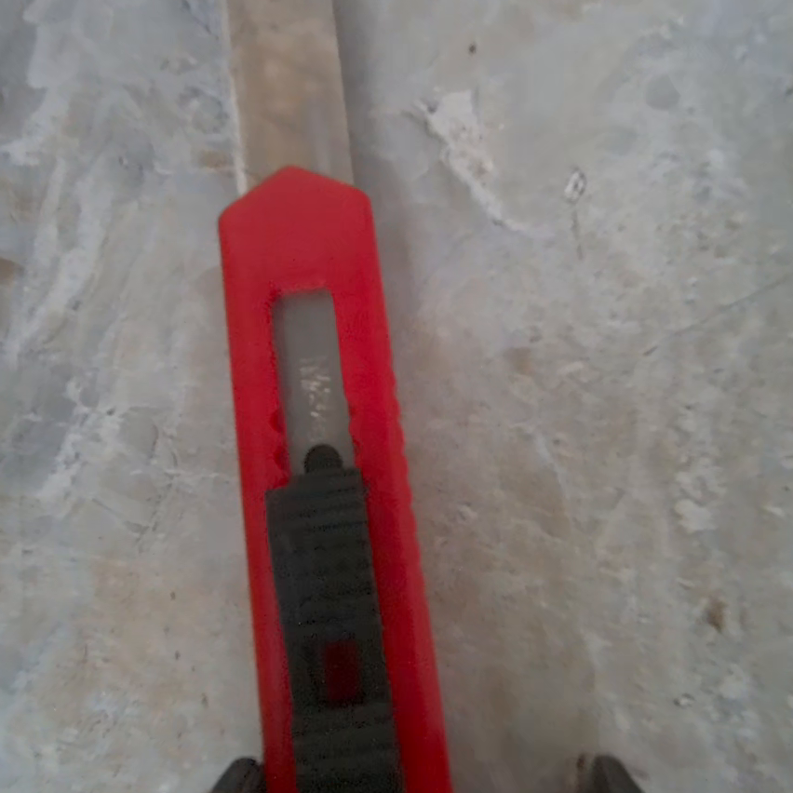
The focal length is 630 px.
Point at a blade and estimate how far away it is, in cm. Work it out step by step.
Location: (288, 29)
Edges: (225, 20), (334, 10)
Apparent size = sqrt((334 - 225)^2 + (20 - 10)^2) = 109 px
Real size ≈ 1.8 cm
Distance = focal length * real size / apparent size = 630 * 1.8 / 109 = 10.4 cm
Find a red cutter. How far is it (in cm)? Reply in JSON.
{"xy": [329, 434], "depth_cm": 9.0}
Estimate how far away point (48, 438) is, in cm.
10.4
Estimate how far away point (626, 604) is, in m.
0.099
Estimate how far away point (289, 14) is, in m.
0.105
